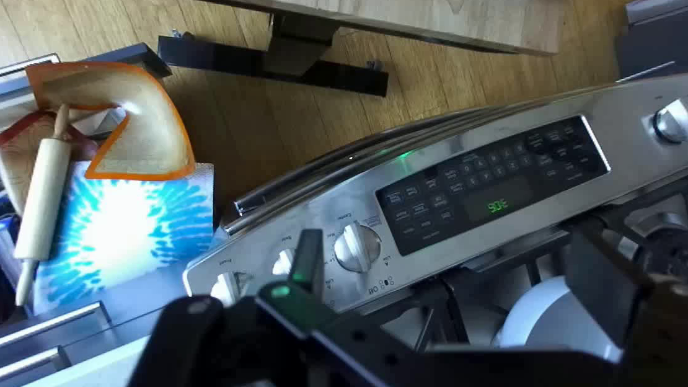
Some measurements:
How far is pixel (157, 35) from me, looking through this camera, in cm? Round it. 115 centimeters
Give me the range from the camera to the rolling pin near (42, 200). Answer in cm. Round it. 79 centimeters
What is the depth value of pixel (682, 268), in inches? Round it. 22 inches
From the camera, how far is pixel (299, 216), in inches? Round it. 18 inches
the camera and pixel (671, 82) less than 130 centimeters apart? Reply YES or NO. YES
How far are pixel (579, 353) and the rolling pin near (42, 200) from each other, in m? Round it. 0.90 meters
